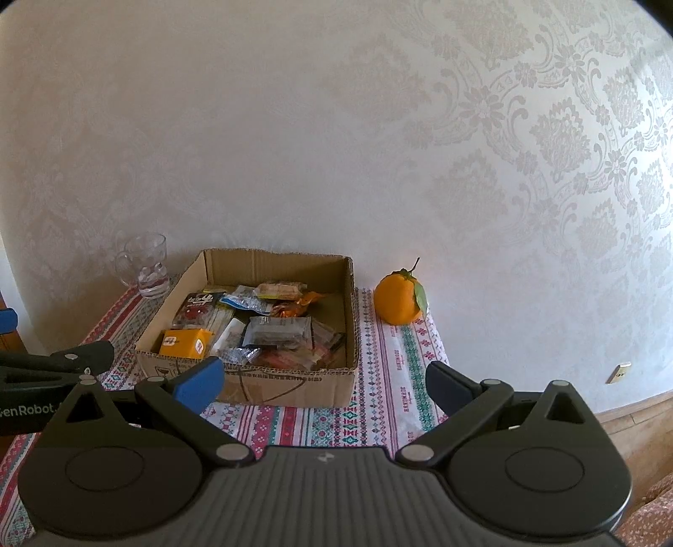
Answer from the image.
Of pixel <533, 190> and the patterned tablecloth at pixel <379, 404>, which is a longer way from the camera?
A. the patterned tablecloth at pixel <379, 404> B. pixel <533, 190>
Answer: B. pixel <533, 190>
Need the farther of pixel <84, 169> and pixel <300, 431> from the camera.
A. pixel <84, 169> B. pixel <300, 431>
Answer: A. pixel <84, 169>
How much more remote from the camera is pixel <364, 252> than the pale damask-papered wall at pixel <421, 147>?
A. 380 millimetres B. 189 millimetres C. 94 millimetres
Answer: C. 94 millimetres
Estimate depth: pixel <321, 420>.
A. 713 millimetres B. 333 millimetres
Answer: B. 333 millimetres
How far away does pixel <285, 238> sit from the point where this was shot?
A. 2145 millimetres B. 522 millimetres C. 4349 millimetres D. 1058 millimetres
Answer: B. 522 millimetres
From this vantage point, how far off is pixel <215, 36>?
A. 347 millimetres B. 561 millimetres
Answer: A. 347 millimetres
